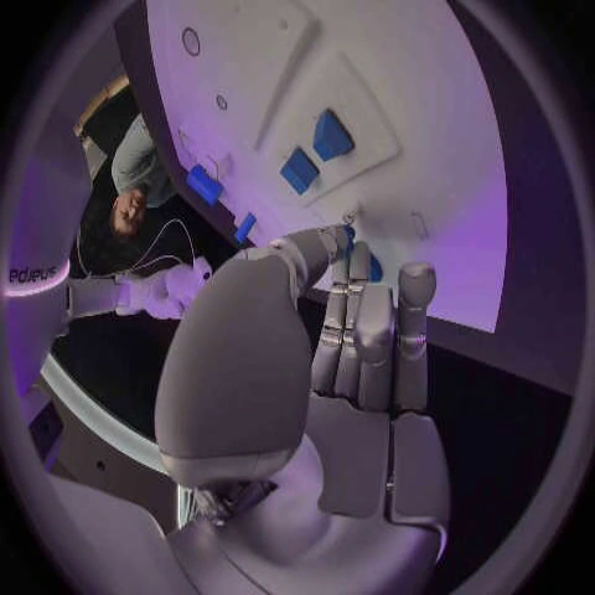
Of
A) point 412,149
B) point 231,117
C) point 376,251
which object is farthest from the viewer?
point 376,251

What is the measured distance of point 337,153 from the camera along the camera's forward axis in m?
0.077

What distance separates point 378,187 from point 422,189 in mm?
30

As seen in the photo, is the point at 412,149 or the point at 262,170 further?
the point at 262,170

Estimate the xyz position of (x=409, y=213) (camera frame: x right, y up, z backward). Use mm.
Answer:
(76, 47, -97)

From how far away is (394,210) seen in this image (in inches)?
4.08

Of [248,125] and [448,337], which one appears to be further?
[448,337]

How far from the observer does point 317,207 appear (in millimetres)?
155

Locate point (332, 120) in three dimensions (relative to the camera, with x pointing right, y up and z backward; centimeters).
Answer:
(1.8, 7.7, -7.1)

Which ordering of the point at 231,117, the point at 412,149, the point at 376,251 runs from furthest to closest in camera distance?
the point at 376,251 > the point at 231,117 > the point at 412,149

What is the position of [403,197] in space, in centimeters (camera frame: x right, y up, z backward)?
(6.8, 5.3, -9.1)

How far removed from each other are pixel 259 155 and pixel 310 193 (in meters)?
0.062

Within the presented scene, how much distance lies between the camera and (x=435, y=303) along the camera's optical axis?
5.84 inches

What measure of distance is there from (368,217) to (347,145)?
58 millimetres

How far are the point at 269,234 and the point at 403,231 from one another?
0.224 meters

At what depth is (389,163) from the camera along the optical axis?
0.080 metres

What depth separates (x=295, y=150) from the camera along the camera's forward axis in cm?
10.2

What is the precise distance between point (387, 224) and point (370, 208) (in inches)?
0.69

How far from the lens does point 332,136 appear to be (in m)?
0.073

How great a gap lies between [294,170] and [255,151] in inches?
2.66

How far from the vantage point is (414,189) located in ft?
0.267

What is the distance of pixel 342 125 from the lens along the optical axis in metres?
0.074

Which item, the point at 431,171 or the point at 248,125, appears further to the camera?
the point at 248,125
